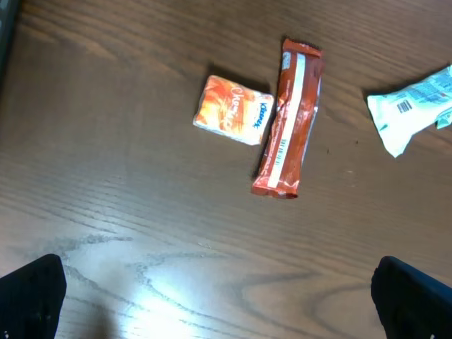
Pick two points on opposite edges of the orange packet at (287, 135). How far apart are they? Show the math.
Actual size ≈ 17.1 cm
Opposite edges: (274, 196), (307, 45)
Size in pixels = √((307 − 274)² + (196 − 45)²) = 155 px
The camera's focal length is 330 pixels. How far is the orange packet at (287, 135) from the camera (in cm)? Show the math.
Distance from the camera = focal length × actual size ÷ size in pixels = 330 × 17.1 ÷ 155 = 36.4 cm
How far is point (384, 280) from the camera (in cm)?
9.0
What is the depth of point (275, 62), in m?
0.367
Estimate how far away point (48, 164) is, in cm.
34.1
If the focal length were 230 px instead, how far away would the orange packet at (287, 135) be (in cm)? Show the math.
Distance from the camera = focal length × actual size ÷ size in pixels = 230 × 17.1 ÷ 155 = 25.4 cm
